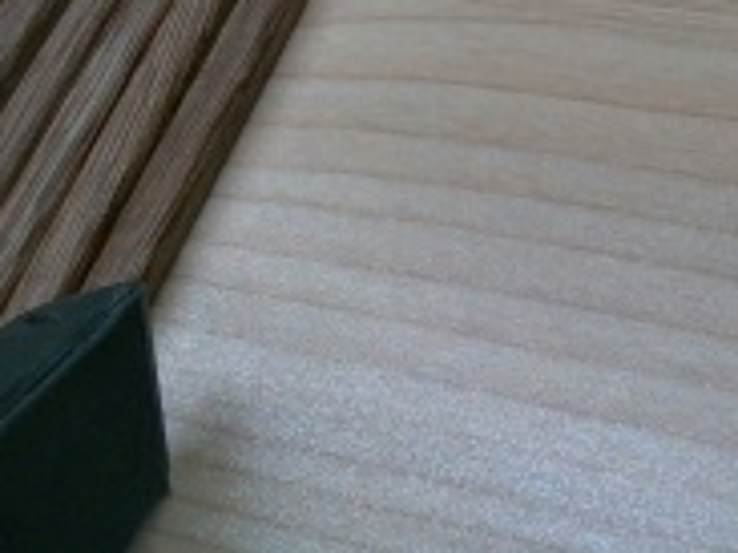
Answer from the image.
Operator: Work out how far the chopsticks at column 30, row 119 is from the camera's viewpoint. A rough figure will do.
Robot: Estimated at 12 centimeters.
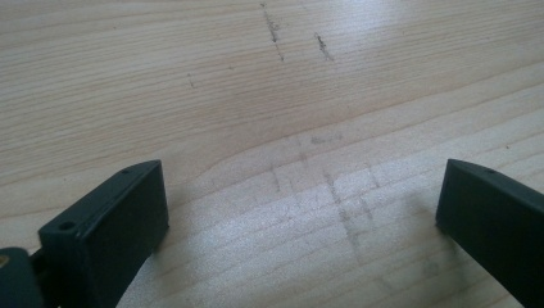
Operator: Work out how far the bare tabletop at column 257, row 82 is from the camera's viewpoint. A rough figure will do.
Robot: Estimated at 12 centimeters.
